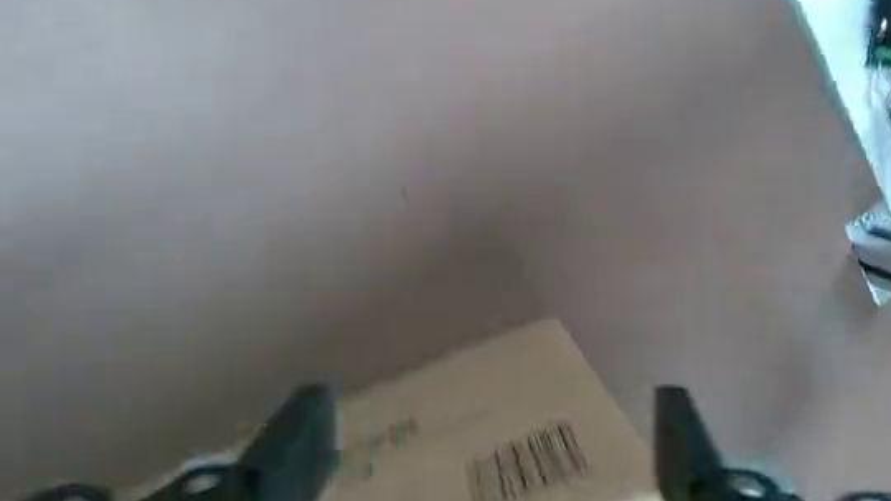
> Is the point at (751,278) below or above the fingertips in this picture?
Above.
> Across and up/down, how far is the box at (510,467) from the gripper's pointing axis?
Left 0.4cm, down 9.6cm.
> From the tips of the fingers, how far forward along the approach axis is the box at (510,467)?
Approx. 13.5cm.
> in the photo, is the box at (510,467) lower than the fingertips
Yes.
